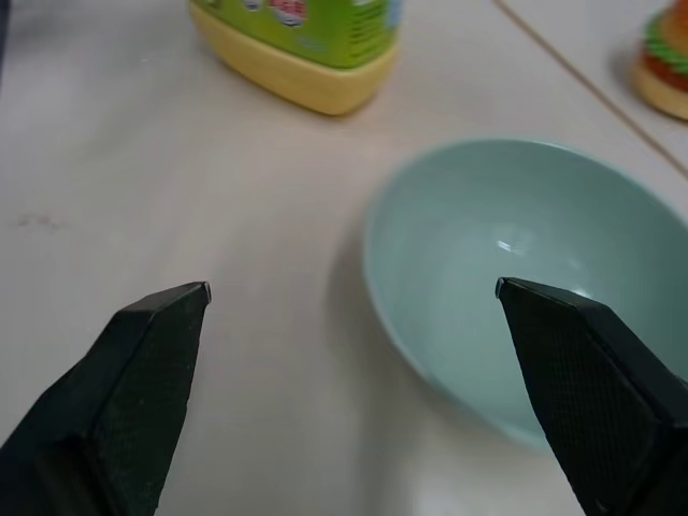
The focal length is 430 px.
Of the point at column 647, row 199 and the point at column 361, row 18, the one with the larger depth is the point at column 361, row 18.
Of the point at column 122, row 363 and the point at column 562, row 163, the camera is closer to the point at column 122, row 363.
The distance from the point at column 361, row 18 to the point at column 337, row 371 is one hundred seventy-two millimetres.
The depth of the point at column 296, row 310 is one hundred ninety-four millimetres.
When the point at column 562, row 77 and the point at column 337, row 371 are compared by camera distance, the farther is the point at column 562, row 77.
